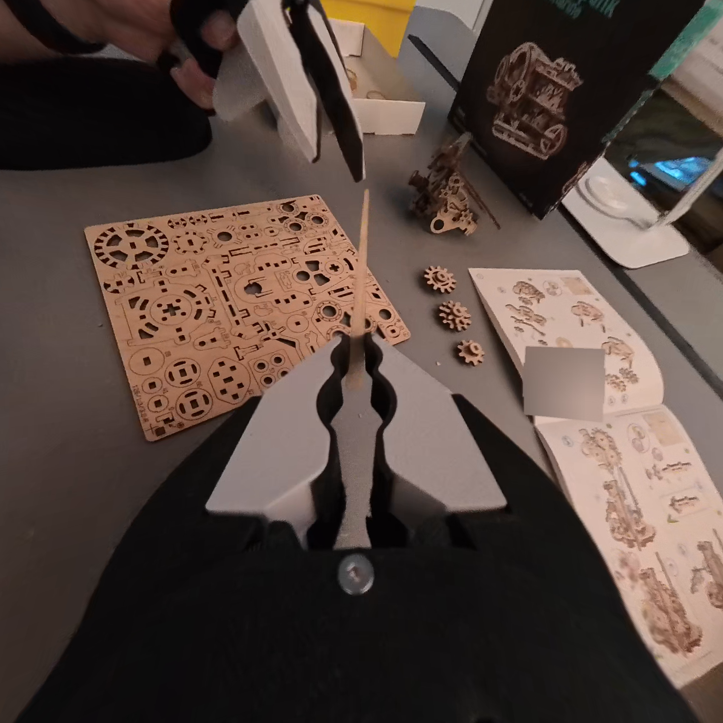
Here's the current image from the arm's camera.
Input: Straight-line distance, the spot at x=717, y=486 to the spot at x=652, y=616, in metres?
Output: Roughly 0.13 m
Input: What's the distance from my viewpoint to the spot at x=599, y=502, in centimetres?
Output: Roughly 21 cm
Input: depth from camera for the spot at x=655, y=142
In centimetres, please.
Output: Roughly 272 cm
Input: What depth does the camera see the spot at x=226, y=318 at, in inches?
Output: Roughly 8 in
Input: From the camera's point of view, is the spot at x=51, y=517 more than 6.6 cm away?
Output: Yes
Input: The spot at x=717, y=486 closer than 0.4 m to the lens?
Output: Yes
